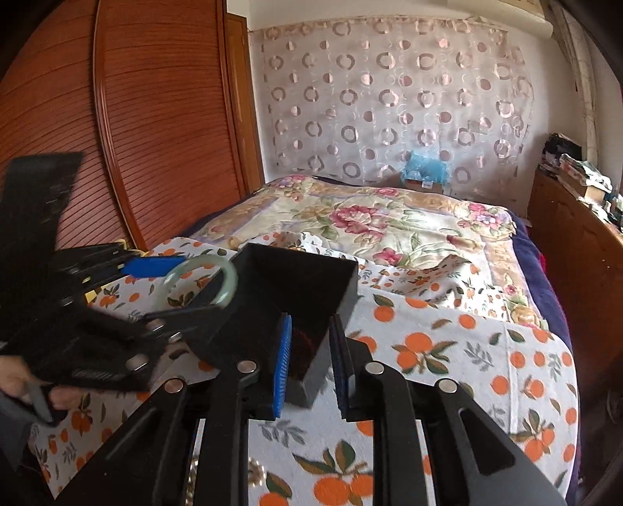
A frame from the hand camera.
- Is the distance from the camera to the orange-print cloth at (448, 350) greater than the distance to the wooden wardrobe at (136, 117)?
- No
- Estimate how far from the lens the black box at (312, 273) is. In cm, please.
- Estimated at 24.0 centimetres.
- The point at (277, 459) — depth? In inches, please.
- About 5.2 inches from the camera.
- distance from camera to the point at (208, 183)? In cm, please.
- About 107.9 centimetres.
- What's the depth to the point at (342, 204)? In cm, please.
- Approximately 116.0 centimetres.
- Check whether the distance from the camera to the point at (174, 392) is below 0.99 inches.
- No
